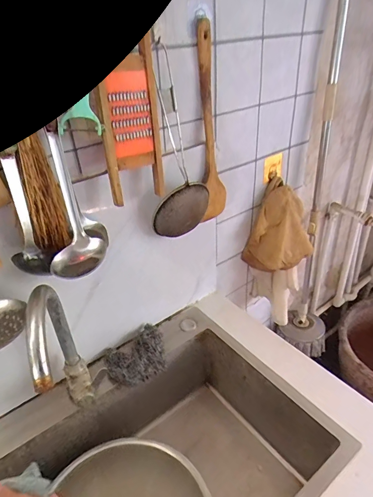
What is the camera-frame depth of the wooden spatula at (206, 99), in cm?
69.2
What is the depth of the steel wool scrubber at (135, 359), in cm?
75.1
